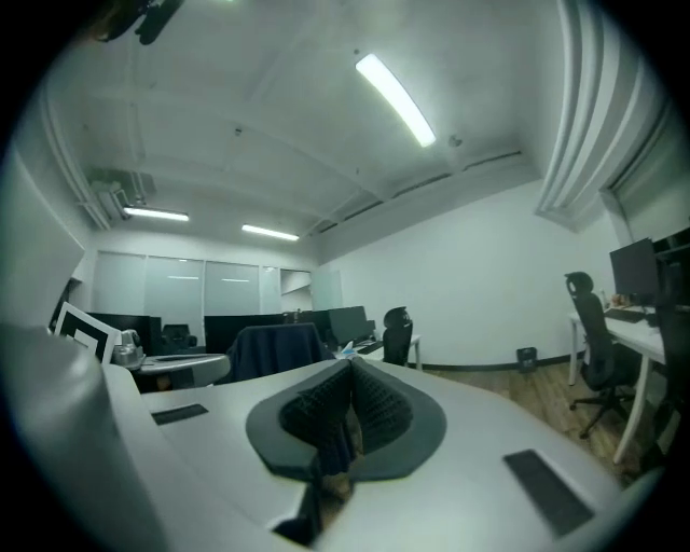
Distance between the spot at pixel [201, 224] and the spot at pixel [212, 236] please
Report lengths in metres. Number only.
0.404
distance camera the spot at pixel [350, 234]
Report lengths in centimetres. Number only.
439.4
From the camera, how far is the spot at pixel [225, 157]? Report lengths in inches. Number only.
83.6
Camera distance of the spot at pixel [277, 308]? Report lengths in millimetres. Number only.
3983
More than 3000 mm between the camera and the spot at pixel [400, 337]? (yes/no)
No
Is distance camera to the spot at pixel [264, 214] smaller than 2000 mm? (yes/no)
No
